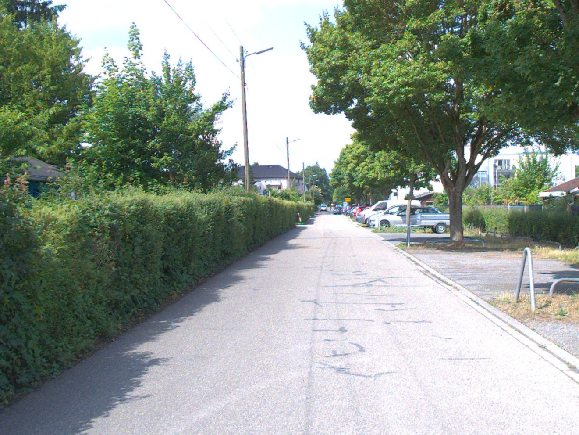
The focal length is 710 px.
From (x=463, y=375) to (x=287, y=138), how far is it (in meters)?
60.0

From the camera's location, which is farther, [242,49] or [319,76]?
[242,49]

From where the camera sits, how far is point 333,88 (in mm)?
22737

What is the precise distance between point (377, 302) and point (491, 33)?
5564mm

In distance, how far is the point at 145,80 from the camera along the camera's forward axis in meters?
22.8

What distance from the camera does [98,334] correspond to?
26.4 feet

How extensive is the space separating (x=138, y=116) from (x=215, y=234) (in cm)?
701

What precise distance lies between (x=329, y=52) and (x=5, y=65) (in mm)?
10744

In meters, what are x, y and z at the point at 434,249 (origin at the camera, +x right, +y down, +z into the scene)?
(4.98, 1.03, 24.08)

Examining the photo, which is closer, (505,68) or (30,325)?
(30,325)

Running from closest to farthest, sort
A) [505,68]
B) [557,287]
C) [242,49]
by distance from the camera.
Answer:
[505,68], [557,287], [242,49]

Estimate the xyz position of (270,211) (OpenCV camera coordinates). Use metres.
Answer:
(-0.80, -0.22, 29.88)

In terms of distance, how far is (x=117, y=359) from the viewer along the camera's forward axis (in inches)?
278

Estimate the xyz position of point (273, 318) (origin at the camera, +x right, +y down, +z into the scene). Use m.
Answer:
(-0.21, 1.30, 9.61)

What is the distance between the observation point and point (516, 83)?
10969mm

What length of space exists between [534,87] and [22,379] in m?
7.19

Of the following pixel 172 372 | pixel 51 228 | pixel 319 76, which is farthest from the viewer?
pixel 319 76

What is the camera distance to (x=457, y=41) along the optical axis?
43.0 feet

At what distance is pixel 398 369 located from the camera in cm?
652

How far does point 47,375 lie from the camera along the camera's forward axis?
619 centimetres

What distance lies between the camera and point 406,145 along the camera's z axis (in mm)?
30721

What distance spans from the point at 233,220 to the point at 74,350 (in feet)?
39.0

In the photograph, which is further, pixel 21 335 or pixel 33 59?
pixel 33 59
